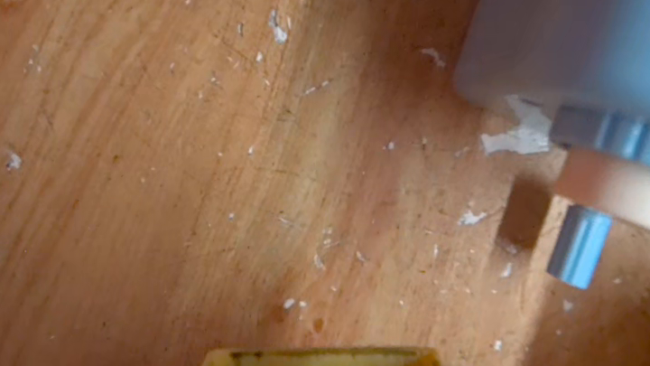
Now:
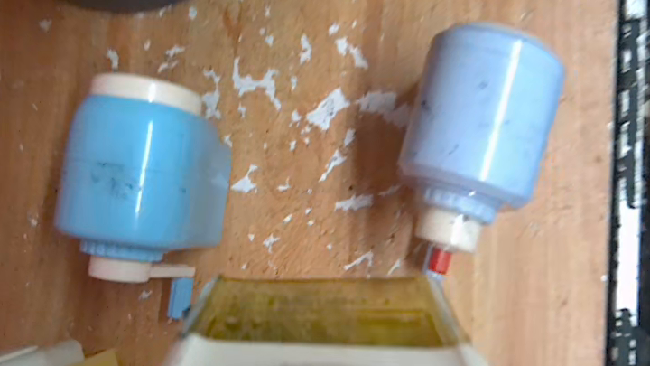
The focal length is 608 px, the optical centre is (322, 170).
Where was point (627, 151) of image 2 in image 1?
out of view
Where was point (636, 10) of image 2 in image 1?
out of view
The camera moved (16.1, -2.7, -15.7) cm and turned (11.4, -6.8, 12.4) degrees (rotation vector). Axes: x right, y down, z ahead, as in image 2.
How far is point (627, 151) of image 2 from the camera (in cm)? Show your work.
Same point in image 1: out of view, so can't triangulate
Depth by eye ≈ 30.8 cm
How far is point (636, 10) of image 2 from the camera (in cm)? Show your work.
Same point in image 1: out of view, so can't triangulate
Depth by eye ≈ 31.5 cm
